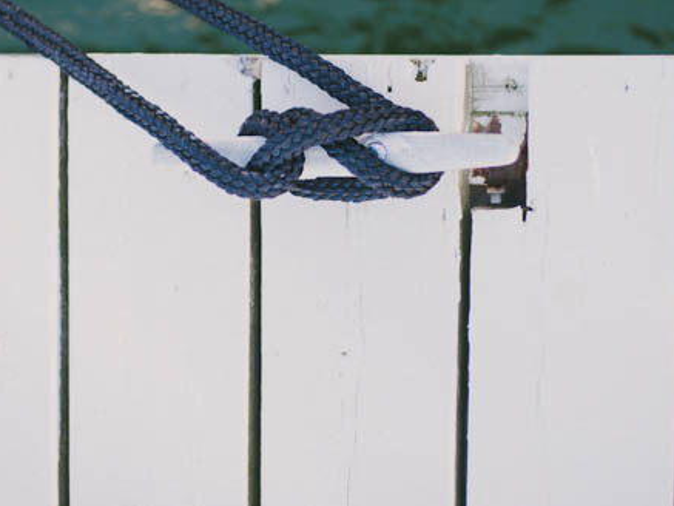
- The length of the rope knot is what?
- 14.5 cm
